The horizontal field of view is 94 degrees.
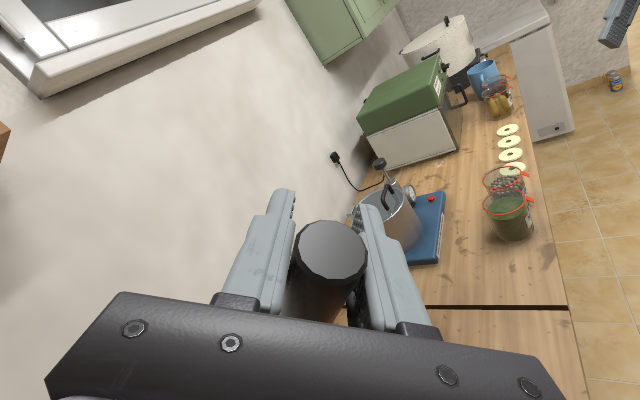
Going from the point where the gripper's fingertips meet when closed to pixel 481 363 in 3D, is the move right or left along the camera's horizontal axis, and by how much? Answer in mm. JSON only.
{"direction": "right", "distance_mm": 34}

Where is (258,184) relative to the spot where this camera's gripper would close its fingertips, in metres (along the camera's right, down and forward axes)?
(-0.193, -0.059, 0.776)

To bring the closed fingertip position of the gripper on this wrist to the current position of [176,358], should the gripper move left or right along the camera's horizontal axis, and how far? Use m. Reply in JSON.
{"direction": "left", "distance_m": 0.026}

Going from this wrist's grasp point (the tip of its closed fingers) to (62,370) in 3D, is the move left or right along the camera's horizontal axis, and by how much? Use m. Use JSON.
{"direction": "left", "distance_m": 0.041}

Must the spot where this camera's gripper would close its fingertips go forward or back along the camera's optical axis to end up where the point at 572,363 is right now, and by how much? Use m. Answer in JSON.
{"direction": "forward", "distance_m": 0.337}

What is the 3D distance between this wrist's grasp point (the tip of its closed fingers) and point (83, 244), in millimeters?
615

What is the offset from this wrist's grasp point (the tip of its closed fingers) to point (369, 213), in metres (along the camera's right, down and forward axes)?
(0.022, -0.004, -0.015)

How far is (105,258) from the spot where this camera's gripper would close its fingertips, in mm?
616

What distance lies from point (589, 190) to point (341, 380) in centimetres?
223.1

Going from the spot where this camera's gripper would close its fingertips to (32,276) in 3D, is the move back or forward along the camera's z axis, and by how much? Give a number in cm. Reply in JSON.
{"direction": "forward", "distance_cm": 35.1}

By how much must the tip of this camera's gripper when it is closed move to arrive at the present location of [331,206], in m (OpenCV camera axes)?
(0.045, 0.016, 1.042)

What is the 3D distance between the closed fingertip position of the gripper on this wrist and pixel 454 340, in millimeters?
616

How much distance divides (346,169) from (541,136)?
169.9 centimetres

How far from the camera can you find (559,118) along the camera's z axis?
2024mm

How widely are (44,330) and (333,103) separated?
1.224 meters

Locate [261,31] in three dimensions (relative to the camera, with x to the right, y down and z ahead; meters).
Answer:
(-0.216, -0.623, 1.102)

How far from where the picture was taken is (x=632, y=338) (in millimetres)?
1123

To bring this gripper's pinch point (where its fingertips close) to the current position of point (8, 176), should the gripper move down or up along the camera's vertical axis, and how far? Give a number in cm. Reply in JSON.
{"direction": "up", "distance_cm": 5.0}

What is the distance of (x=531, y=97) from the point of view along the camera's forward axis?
2004 mm

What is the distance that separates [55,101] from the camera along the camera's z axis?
1.908 feet
